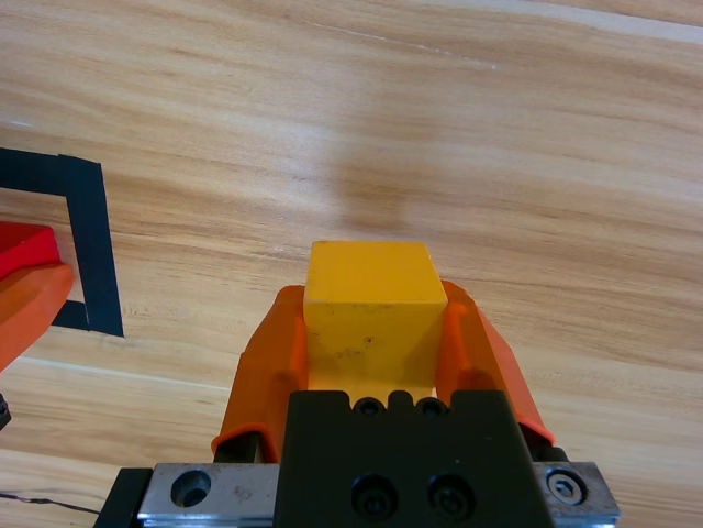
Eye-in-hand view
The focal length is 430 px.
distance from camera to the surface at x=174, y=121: 188 mm
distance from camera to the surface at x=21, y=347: 186 mm
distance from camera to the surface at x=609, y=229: 201 mm
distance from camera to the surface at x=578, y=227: 201 mm
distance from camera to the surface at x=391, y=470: 68 mm
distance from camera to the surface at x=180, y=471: 78 mm
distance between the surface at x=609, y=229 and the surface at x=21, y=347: 271 mm
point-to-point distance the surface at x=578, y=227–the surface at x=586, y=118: 49 mm
